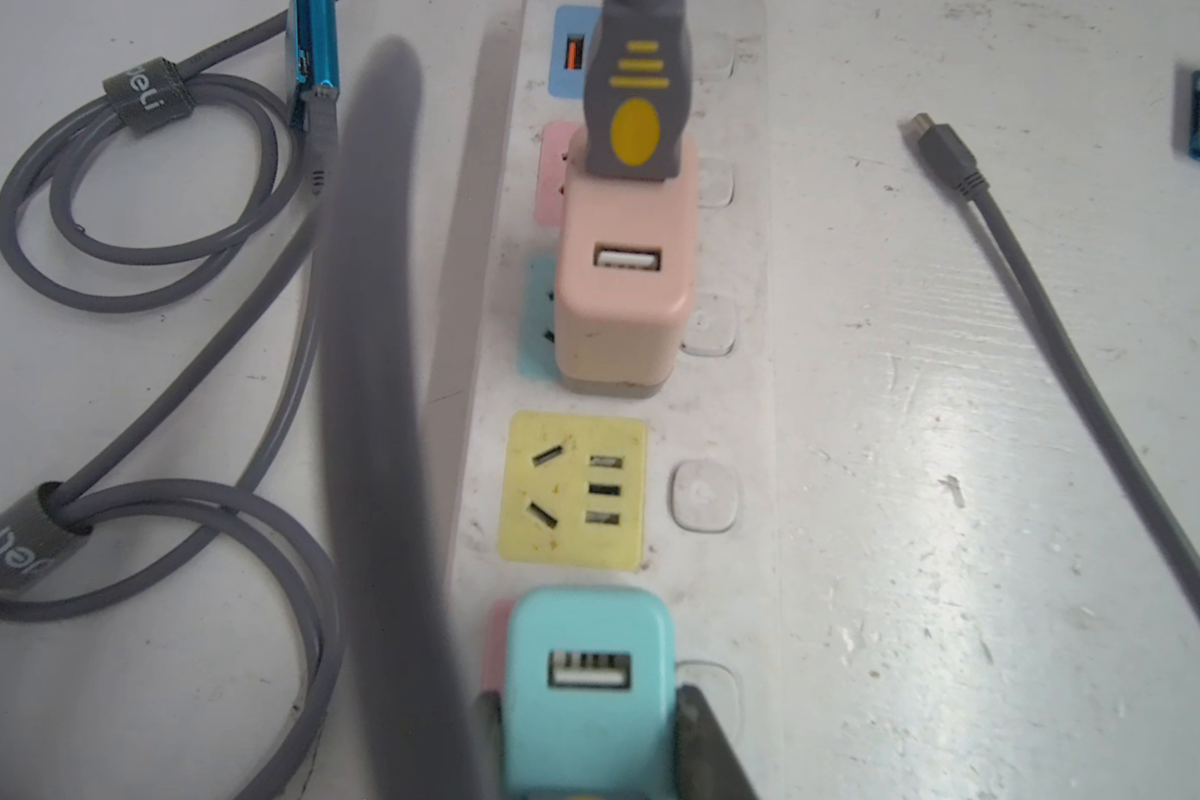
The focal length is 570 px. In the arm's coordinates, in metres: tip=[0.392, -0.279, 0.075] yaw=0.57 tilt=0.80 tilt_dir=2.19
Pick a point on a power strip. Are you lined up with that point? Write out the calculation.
Power strip: at (746, 404)
Where the gripper would land, going straight down: (574, 659)
Error right in the picture ≈ 0.044 m
Error up in the picture ≈ 0.057 m
Picture right, in the arm's axes = (cos(yaw), sin(yaw)) = (cos(0.57), sin(0.57)) = (0.842, 0.540)
Picture up, in the arm's axes = (-sin(yaw), cos(yaw)) = (-0.540, 0.842)
Move = error right × picture right + error up × picture up = 0.044 × (0.842, 0.540) + 0.057 × (-0.540, 0.842) = (0.006, 0.072) m
New position = tip + move = (0.392, -0.279) + (0.006, 0.072) = (0.398, -0.207) m
Distance to move = √(0.006² + 0.072²) = 0.072 m
Lined up (within 0.02 m)? 0.072 ≥ 0.02, so no
